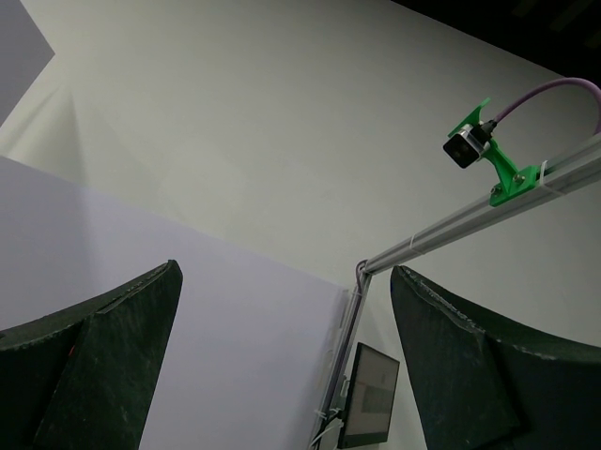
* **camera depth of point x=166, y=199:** 1047 mm
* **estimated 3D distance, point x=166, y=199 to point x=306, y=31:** 830 mm
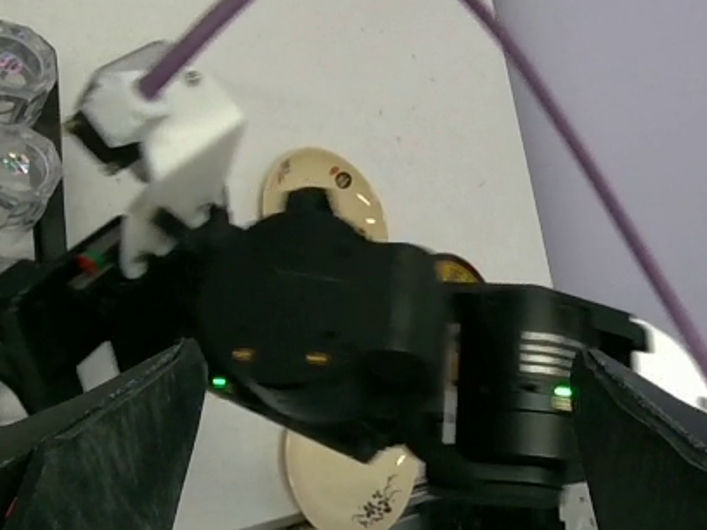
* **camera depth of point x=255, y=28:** 684 mm
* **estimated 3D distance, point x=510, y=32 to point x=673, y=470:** 1053 mm
